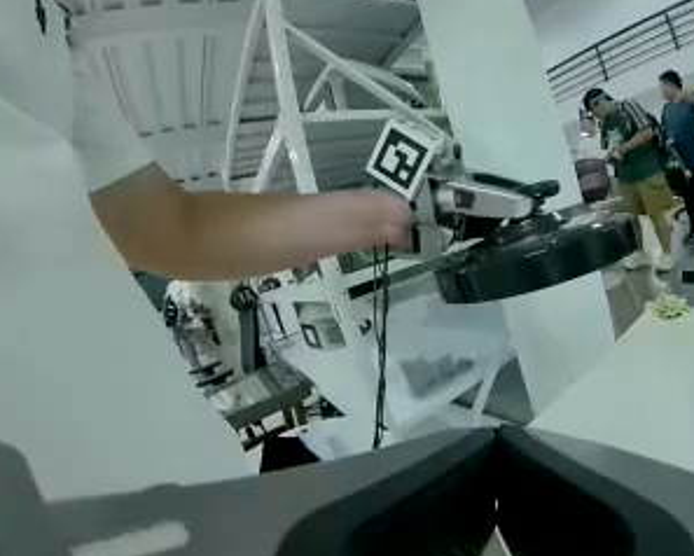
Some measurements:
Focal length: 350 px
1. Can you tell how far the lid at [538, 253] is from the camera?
Depth: 25.8 cm.
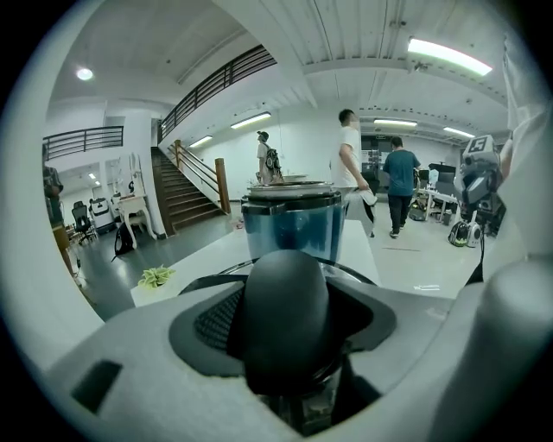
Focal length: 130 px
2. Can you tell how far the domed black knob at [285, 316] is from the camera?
Depth: 7.9 cm.
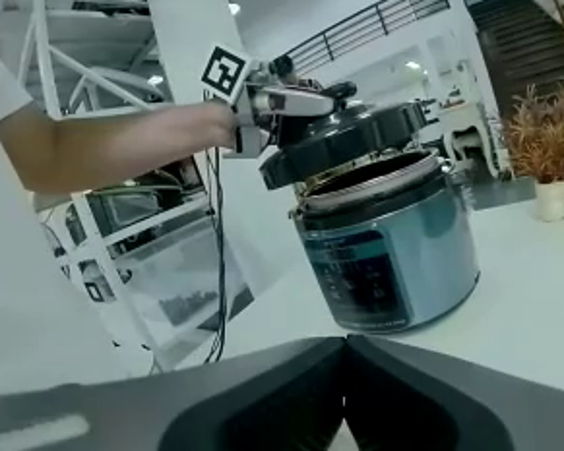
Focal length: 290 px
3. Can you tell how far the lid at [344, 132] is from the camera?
Depth: 28.7 cm.
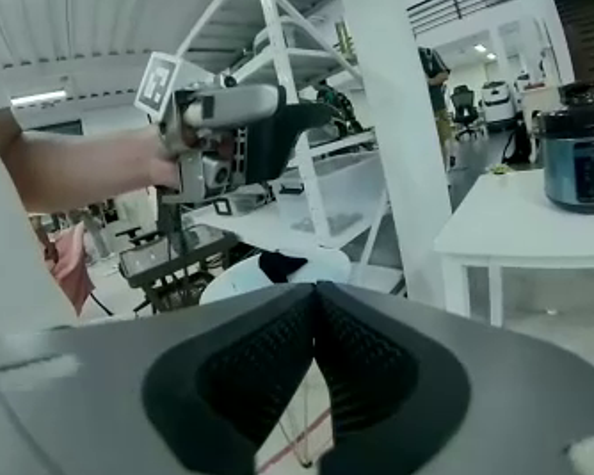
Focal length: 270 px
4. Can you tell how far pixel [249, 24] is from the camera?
Depth: 126.9 cm.
